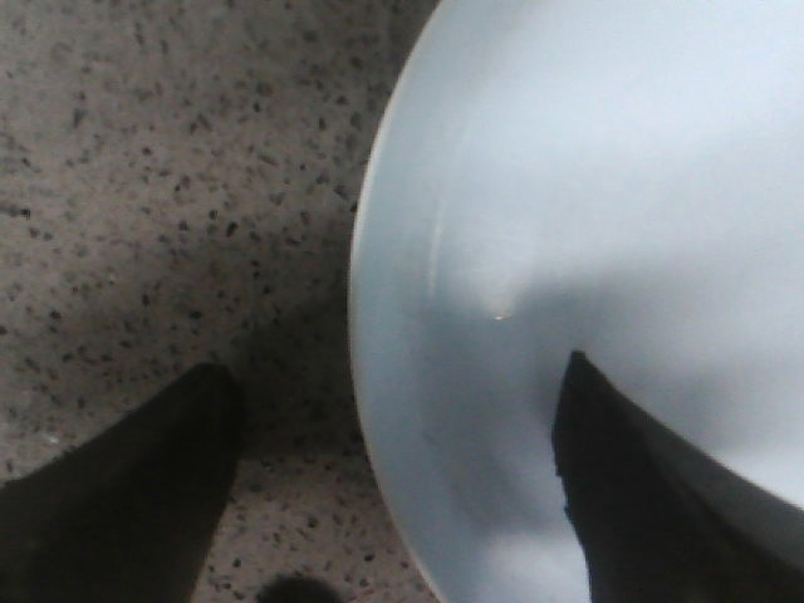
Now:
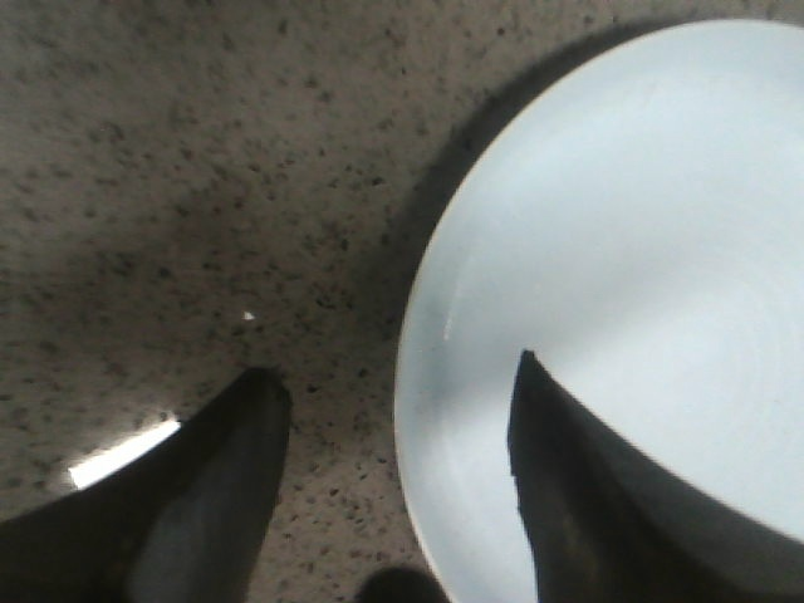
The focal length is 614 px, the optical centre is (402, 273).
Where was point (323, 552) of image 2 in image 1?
out of view
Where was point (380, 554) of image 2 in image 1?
out of view
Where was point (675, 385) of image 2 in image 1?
out of view
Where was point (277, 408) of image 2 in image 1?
on the gripper
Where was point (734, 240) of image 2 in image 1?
out of view
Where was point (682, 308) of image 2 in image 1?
out of view
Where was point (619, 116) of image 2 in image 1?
out of view
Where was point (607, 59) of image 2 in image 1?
out of view
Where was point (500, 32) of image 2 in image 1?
out of view
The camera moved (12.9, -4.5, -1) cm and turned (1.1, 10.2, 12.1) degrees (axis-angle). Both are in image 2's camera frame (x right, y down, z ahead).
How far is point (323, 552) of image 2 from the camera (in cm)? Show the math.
In image 1: out of view, so can't triangulate
Depth ~ 16.1 cm
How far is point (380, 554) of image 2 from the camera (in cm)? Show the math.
In image 1: out of view, so can't triangulate
Depth ~ 16.4 cm
